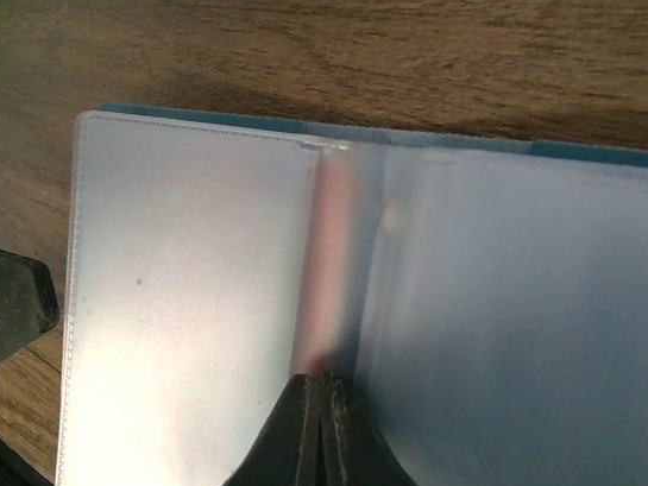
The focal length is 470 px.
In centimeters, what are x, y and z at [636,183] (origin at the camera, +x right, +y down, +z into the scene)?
(4.6, -0.9, 6.8)

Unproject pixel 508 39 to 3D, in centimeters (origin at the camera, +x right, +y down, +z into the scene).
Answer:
(3.1, -3.4, 7.7)

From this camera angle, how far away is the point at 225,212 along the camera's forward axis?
97 millimetres

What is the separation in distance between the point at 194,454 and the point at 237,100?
8.1 centimetres

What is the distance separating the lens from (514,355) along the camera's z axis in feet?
0.26

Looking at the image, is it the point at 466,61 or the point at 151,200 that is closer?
the point at 466,61

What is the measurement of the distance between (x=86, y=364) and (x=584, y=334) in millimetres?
106

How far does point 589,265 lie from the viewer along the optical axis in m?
0.07

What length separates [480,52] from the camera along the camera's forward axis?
79mm

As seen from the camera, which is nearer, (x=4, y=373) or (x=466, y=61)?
(x=466, y=61)

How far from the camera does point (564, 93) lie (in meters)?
0.07

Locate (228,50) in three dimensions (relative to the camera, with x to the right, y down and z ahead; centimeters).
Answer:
(-2.2, -4.4, 10.4)

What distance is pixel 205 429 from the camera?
10.3cm

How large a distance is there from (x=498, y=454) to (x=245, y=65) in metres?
0.09

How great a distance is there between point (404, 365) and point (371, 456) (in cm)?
2.7

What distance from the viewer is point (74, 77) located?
0.13 metres

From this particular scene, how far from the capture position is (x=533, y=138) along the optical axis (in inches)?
3.03

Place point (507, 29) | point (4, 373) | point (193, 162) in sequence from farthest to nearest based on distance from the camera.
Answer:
1. point (4, 373)
2. point (193, 162)
3. point (507, 29)

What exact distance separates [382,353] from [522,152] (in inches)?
1.74

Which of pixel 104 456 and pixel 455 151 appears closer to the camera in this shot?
pixel 455 151

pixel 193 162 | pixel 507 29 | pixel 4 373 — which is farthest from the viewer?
pixel 4 373

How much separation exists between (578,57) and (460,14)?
2.1 cm

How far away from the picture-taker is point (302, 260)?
0.09 metres
